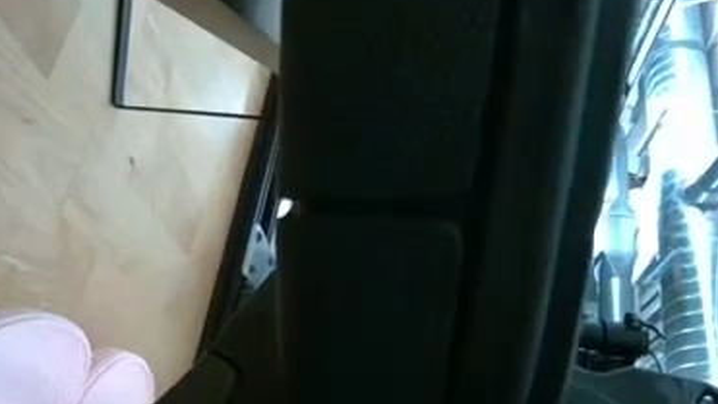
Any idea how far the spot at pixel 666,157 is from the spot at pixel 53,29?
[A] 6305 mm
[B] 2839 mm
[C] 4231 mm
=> C
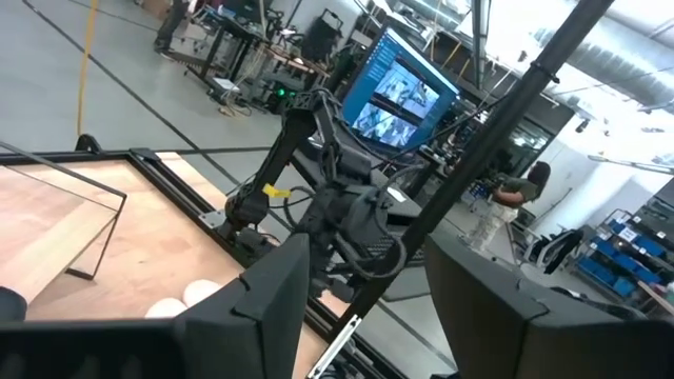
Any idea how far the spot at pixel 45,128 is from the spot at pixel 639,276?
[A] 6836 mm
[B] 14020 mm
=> A
